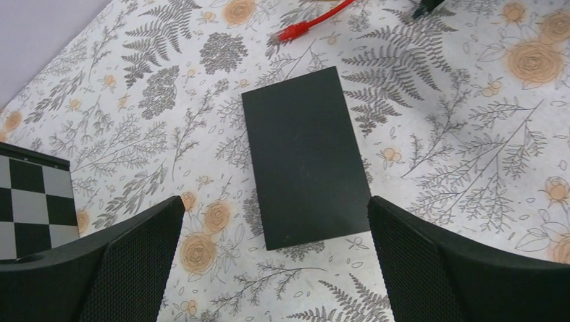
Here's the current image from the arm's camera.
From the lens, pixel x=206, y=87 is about 364mm away.
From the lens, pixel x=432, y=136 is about 289mm away.
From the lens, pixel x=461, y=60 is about 300mm away.
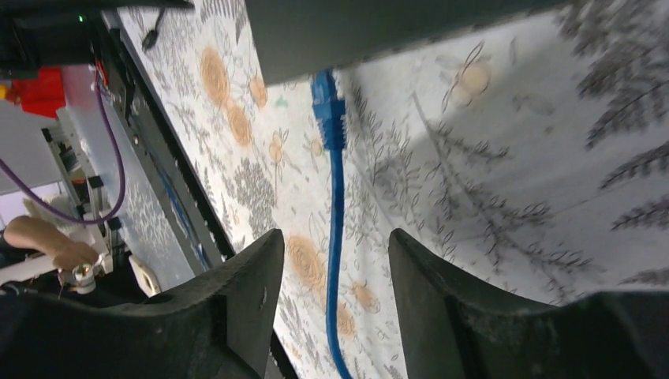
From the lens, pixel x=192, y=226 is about 386mm away.
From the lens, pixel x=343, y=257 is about 202mm away.
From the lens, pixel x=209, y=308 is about 68mm away.
